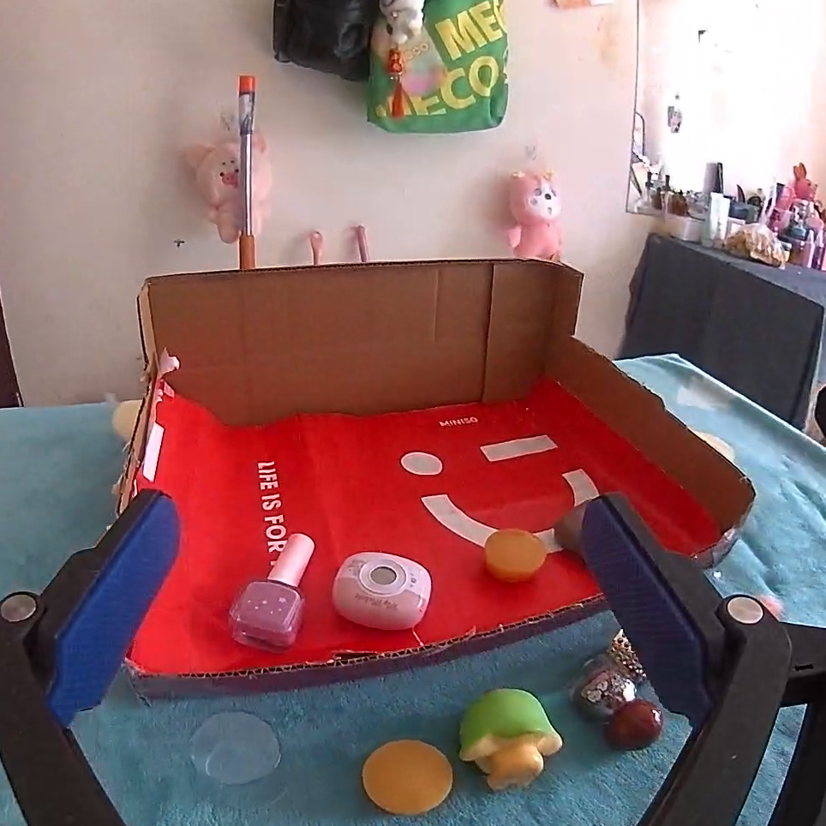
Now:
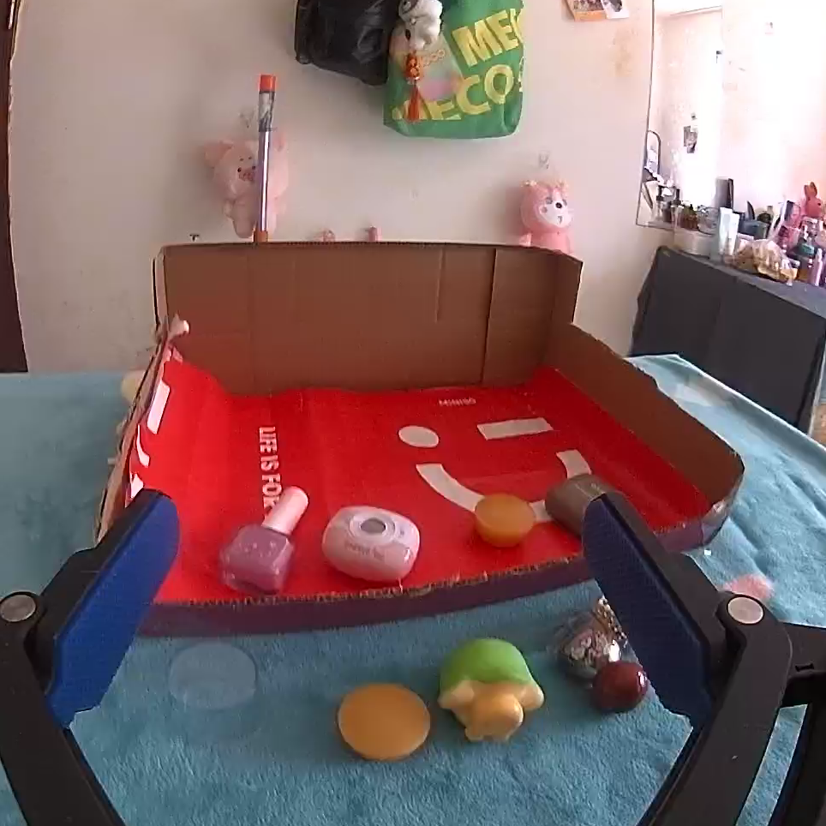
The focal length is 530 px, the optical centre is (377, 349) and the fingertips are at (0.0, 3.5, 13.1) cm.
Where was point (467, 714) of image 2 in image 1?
[489, 764]
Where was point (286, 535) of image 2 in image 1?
[295, 588]
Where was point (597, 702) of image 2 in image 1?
[614, 741]
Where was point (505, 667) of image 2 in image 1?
[525, 720]
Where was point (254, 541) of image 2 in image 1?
[263, 597]
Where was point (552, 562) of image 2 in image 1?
[567, 608]
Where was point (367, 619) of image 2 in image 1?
[382, 671]
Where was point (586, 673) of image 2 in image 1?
[603, 713]
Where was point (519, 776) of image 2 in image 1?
[541, 819]
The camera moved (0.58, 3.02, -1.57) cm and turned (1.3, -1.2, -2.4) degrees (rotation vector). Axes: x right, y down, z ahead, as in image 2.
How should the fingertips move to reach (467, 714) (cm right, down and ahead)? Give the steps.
In image 1: (489, 764)
Lens distortion: too large to triangulate
Depth by eye: about 17.7 cm
Right of the camera: about 3.7 cm
Down from the camera: about 14.9 cm
From the fingertips = (right, down, depth) - fingertips = (3.7, 14.9, 17.7) - (0.0, 3.5, 13.1) = (3.7, 11.4, 4.6) cm
Would the fingertips close on that exact spot? no
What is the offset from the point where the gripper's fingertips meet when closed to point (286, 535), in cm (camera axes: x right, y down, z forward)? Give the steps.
In image 1: (295, 588)
Lens distortion: too large to triangulate
Depth by eye: about 27.1 cm
Right of the camera: about -4.9 cm
Down from the camera: about 10.1 cm
From the fingertips = (right, down, depth) - fingertips = (-4.9, 10.1, 27.1) - (0.0, 3.5, 13.1) = (-4.9, 6.6, 14.0) cm
Would the fingertips close on that exact spot? no
